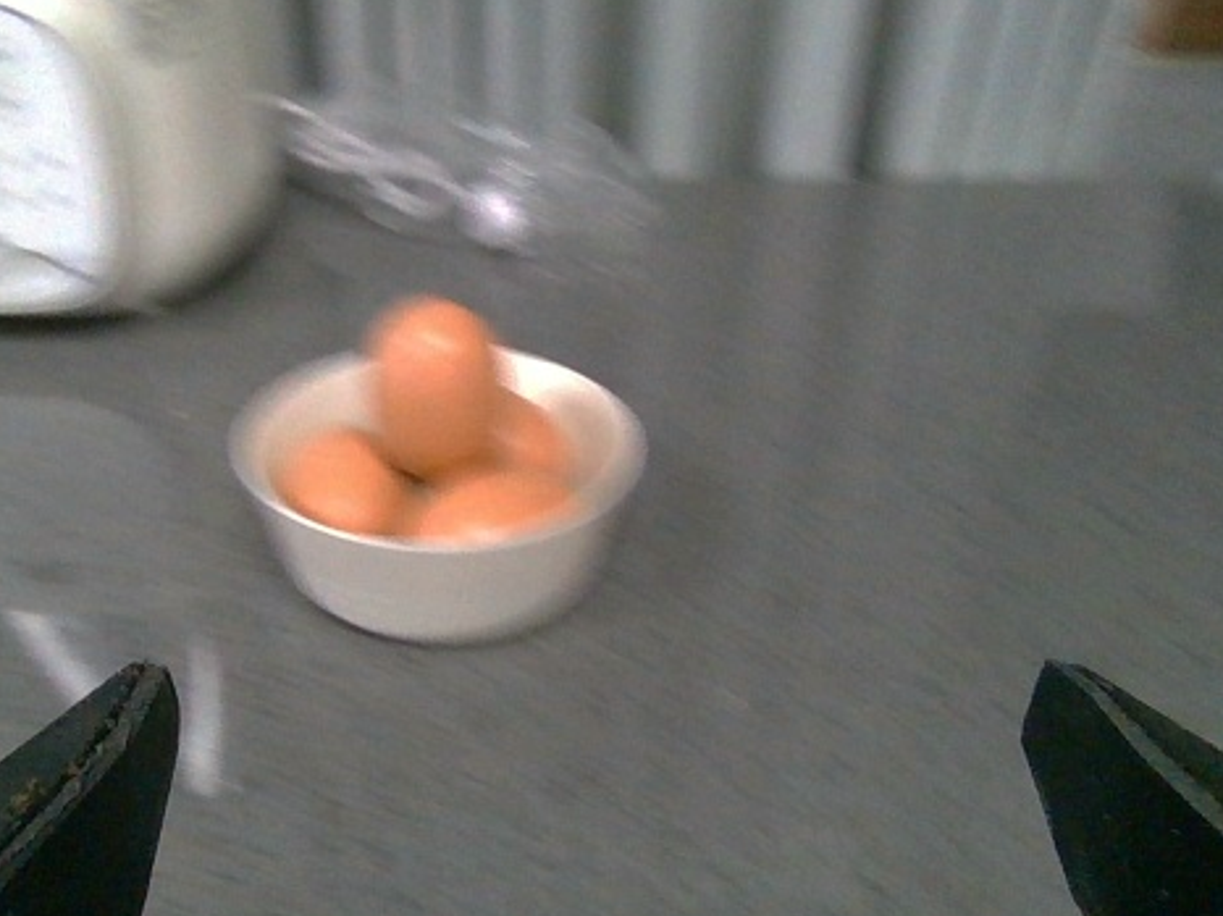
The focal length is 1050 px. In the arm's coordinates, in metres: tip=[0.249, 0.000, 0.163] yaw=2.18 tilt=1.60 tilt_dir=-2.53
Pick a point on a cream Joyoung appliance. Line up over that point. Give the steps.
Cream Joyoung appliance: at (3, 53)
Spot straight below the gripper: below the picture
Offset right in the picture ≈ -0.208 m
Offset up in the picture ≈ 0.363 m
Picture right, in the arm's axes = (cos(yaw), sin(yaw)) = (cos(2.18), sin(2.18)) = (-0.572, 0.820)
Picture up, in the arm's axes = (-sin(yaw), cos(yaw)) = (-0.820, -0.572)
Move = offset right · picture right + offset up · picture up = -0.208 · (-0.572, 0.820) + 0.363 · (-0.820, -0.572) = (-0.179, -0.378) m
New position = tip + move = (0.249, 0.000) + (-0.179, -0.378) = (0.070, -0.378) m
Distance to move = √((-0.179)² + (-0.378)²) = 0.418 m
Lined up before the move (within 0.02 m)? 0.418 ≥ 0.02, so no
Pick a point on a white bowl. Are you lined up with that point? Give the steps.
White bowl: at (418, 591)
Spot straight below the gripper: below the picture
Offset right in the picture ≈ -0.033 m
Offset up in the picture ≈ 0.159 m
Picture right, in the arm's axes = (cos(yaw), sin(yaw)) = (cos(2.18), sin(2.18)) = (-0.572, 0.820)
Picture up, in the arm's axes = (-sin(yaw), cos(yaw)) = (-0.820, -0.572)
Move = offset right · picture right + offset up · picture up = -0.033 · (-0.572, 0.820) + 0.159 · (-0.820, -0.572) = (-0.112, -0.118) m
New position = tip + move = (0.249, 0.000) + (-0.112, -0.118) = (0.137, -0.118) m
Distance to move = √((-0.112)² + (-0.118)²) = 0.163 m
Lined up (within 0.02 m)? 0.163 ≥ 0.02, so no
